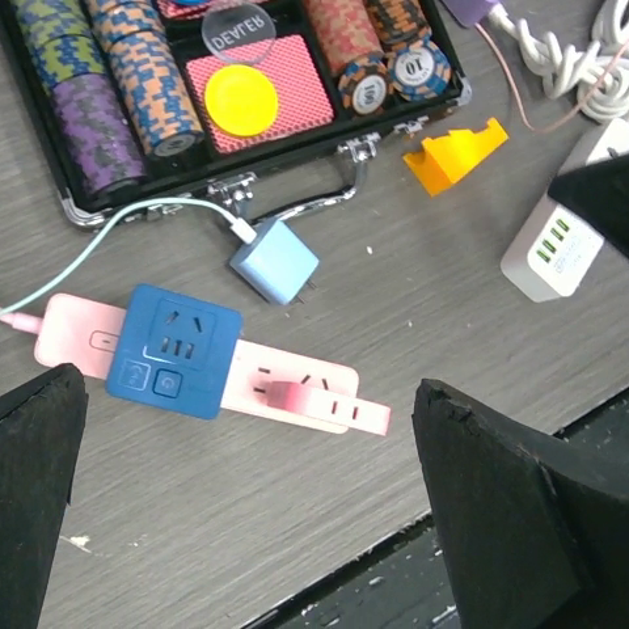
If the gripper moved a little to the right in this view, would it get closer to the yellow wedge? yes
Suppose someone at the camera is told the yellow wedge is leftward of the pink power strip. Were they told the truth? no
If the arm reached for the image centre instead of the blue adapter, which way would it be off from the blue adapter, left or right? right
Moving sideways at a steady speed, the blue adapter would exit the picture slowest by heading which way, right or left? right
